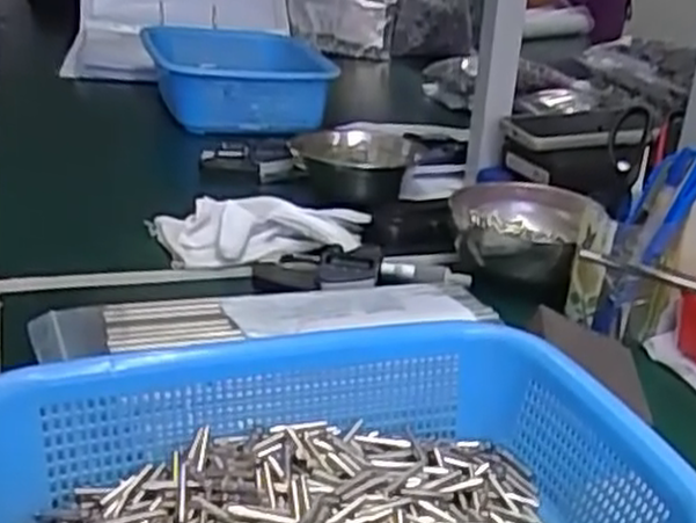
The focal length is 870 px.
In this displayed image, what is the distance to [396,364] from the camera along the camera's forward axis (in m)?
0.460

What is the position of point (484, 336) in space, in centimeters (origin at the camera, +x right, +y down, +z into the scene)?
(7.3, 4.0, 45.7)

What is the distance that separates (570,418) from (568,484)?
0.114 feet

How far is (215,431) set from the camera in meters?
0.427

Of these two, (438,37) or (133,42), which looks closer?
(133,42)

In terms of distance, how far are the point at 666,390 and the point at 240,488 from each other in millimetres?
363

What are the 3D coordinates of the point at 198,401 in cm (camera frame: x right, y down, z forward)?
(-7.0, 6.7, 41.8)

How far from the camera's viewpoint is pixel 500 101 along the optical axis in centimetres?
83.4

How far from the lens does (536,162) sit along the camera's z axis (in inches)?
31.30

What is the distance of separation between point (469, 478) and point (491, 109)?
1.604ft

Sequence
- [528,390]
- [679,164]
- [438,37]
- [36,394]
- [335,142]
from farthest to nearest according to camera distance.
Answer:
[438,37] → [335,142] → [679,164] → [528,390] → [36,394]

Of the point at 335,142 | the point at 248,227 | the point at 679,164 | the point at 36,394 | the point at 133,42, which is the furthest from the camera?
the point at 133,42

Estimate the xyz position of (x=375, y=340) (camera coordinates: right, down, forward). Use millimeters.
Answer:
(15, 41, 450)

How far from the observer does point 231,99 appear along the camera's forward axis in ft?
3.428

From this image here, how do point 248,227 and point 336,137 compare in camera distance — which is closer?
point 248,227

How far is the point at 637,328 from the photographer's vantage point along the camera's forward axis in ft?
1.974

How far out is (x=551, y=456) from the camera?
0.432 m

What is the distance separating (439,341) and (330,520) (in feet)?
0.411

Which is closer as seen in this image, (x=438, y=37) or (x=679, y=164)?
(x=679, y=164)

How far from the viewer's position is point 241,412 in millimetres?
433

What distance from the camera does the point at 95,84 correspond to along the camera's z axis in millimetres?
1251

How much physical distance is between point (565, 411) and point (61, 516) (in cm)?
24.3

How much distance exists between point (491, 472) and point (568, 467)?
1.58 inches
